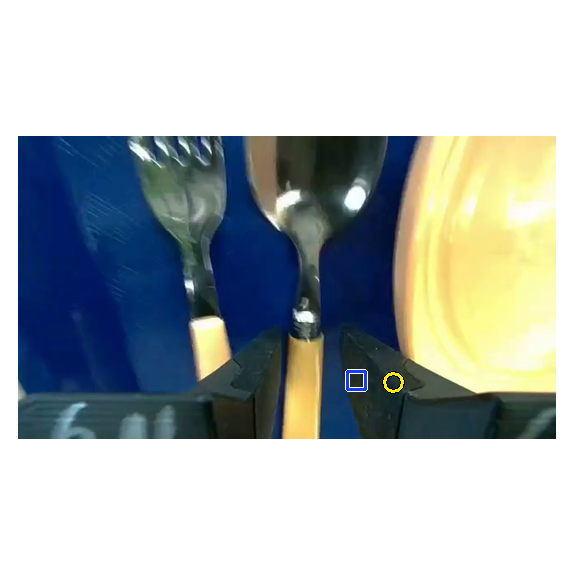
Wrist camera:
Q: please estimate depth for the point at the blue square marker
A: The point at the blue square marker sits about 8.7 centimetres away.
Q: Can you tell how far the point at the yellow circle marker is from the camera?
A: 6.4 centimetres from the camera.
